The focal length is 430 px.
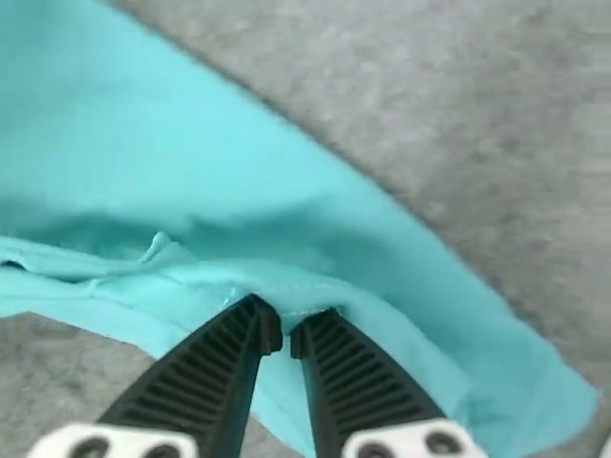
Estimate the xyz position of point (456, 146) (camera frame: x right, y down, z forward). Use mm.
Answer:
(66, -33, 183)

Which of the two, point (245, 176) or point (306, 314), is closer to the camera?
point (306, 314)

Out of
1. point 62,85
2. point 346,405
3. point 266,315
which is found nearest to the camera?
point 346,405

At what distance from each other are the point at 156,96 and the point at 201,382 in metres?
0.114

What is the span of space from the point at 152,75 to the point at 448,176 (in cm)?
12.5

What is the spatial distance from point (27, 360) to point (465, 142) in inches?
7.95

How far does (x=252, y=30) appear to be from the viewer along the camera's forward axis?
17.1 centimetres

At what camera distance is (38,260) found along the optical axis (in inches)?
5.58

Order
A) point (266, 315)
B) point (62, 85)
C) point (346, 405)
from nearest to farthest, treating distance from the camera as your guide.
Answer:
point (346, 405)
point (266, 315)
point (62, 85)

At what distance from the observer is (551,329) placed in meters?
0.192

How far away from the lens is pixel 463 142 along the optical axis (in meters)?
0.183

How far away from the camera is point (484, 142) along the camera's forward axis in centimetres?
18.4

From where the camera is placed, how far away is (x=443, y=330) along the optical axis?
17.1 centimetres

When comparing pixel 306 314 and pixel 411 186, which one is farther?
pixel 411 186

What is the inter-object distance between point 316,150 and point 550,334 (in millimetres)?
133

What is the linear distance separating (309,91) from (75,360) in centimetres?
14.5

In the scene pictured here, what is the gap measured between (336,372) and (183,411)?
0.033 metres

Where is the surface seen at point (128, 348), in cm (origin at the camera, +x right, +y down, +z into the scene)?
(-7.0, 5.1, 17.8)

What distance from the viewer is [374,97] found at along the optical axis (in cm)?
17.8

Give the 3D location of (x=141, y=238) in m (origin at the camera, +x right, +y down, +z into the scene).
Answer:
(-0.060, 0.005, 0.165)

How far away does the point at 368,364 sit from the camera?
0.098 m

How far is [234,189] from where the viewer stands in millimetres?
167

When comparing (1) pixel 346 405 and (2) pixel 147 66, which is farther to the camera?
(2) pixel 147 66
